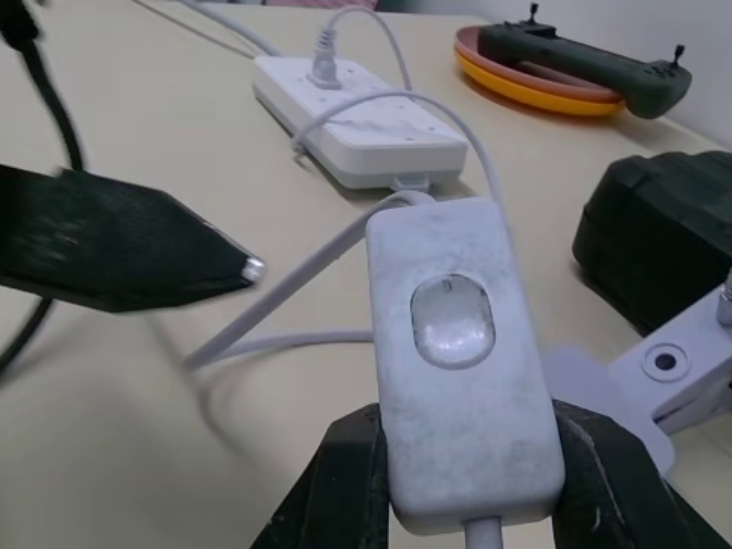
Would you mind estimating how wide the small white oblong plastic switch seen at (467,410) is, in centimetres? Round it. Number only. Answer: 2
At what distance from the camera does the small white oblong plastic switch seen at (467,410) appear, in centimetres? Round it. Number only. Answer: 8
